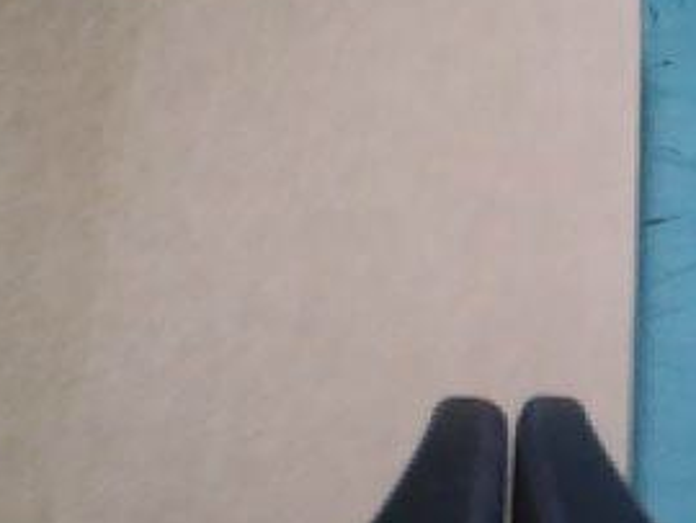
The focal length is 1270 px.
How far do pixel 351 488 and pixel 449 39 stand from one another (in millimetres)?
87

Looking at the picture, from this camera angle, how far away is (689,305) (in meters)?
0.23

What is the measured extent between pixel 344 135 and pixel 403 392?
50 mm

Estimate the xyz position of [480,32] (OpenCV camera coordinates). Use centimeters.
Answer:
(2.6, -4.5, 24.5)

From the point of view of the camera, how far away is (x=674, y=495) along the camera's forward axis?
0.710 ft

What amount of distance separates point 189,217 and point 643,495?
95 millimetres

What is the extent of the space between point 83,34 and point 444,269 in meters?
0.09

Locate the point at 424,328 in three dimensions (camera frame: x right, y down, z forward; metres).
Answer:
(0.014, 0.012, 0.228)

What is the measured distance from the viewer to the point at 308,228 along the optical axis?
0.772 ft

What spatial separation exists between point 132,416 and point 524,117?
0.09 metres

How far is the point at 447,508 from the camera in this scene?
0.10m

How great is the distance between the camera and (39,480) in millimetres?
223

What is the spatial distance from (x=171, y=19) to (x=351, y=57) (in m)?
0.04

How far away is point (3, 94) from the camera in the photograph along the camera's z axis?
0.25 m

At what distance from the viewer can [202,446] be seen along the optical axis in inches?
8.83

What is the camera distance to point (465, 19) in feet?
0.81

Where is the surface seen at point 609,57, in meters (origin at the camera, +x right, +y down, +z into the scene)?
(0.051, -0.039, 0.241)

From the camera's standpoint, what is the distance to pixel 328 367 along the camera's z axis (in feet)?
0.74
